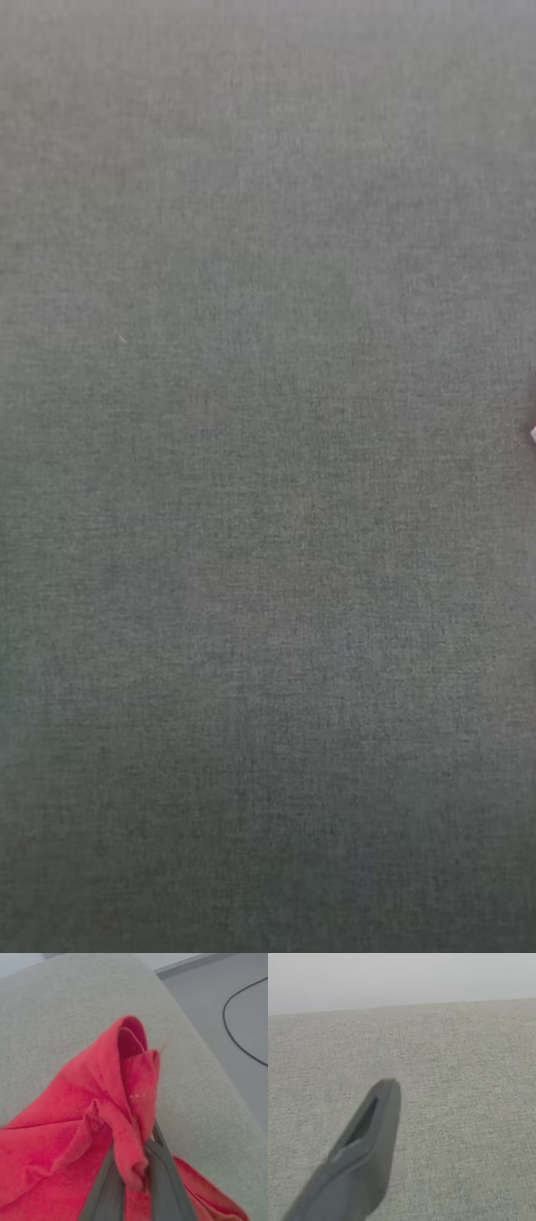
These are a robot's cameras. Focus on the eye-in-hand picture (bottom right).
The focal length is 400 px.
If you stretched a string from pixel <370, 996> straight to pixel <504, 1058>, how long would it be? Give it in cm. Around 31.3cm.
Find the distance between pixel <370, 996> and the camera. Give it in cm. Around 55.6cm.
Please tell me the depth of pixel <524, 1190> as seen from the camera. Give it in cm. Around 19.9cm.
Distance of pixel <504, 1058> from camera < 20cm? No.
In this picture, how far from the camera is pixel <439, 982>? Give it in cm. Around 55.0cm.
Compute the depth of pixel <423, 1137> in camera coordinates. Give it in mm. Around 235mm.
